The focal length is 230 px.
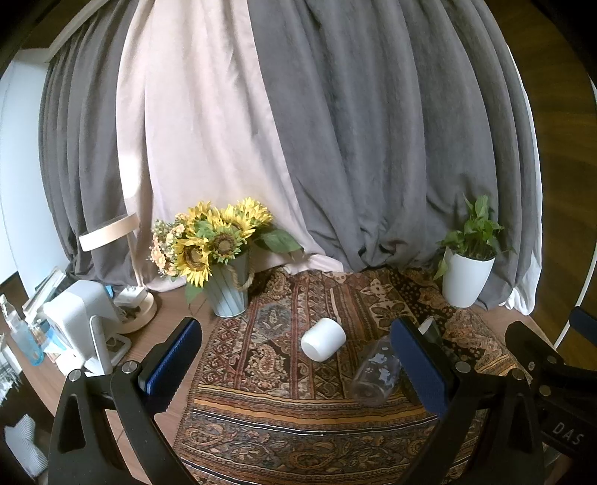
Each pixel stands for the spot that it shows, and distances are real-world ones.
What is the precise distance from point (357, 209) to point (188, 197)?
0.436 metres

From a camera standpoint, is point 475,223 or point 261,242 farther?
point 261,242

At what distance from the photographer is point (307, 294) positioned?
61.3cm

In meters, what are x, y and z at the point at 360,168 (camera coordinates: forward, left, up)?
(0.483, -0.146, 0.194)

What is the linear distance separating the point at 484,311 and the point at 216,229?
2.236 feet

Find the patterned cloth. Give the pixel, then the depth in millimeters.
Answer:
[291,421], 287 millimeters

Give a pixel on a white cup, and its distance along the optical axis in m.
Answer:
[323,338], 0.390 m

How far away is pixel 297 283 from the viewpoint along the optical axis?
671 mm

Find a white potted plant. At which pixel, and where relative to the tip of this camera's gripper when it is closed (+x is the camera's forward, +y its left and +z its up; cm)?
(466,269), offset (28.9, -39.0, -0.2)

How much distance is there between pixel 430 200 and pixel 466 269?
0.745 feet

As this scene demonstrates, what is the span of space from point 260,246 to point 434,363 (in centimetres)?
56.5

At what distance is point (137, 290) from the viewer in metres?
0.559

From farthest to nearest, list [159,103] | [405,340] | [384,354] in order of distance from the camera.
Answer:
[159,103] → [384,354] → [405,340]

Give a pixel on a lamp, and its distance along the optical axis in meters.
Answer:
(111, 232), 0.383 meters

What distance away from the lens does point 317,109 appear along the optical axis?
0.414 m

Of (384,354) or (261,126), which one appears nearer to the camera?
(384,354)

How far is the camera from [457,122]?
367 millimetres

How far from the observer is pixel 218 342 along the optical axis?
460 millimetres

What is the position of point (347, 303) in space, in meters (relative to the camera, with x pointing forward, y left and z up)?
(0.560, -0.131, -0.128)

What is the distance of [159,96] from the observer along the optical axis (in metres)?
0.421

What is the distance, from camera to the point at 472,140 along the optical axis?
0.359 m
